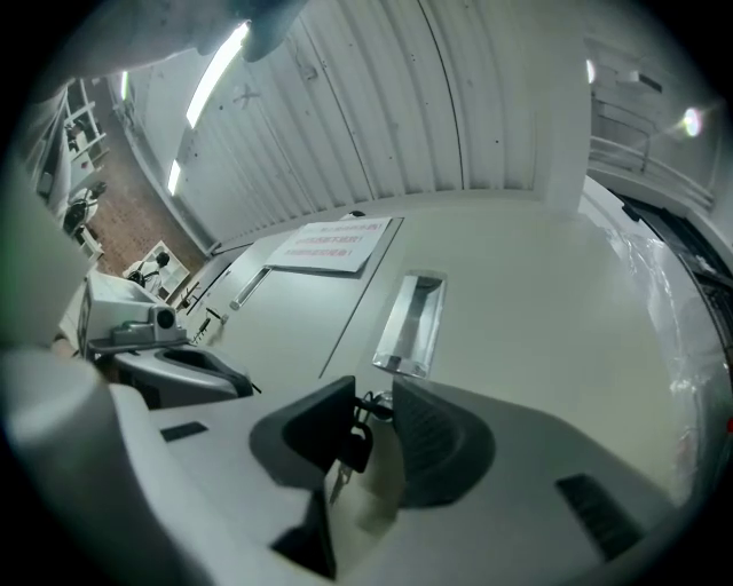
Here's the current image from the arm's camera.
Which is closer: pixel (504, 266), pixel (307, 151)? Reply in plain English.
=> The nearer to the camera, of pixel (504, 266) and pixel (307, 151), is pixel (504, 266).
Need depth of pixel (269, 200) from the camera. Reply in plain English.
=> From the viewpoint of this photo, pixel (269, 200) is 1.795 m away.
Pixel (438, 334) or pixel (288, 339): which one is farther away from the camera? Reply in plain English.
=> In terms of distance to the camera, between pixel (438, 334) and pixel (288, 339) the larger belongs to pixel (288, 339).
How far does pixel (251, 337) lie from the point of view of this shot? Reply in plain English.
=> The picture puts pixel (251, 337) at a depth of 0.194 m.
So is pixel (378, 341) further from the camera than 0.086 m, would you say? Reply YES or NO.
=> YES.
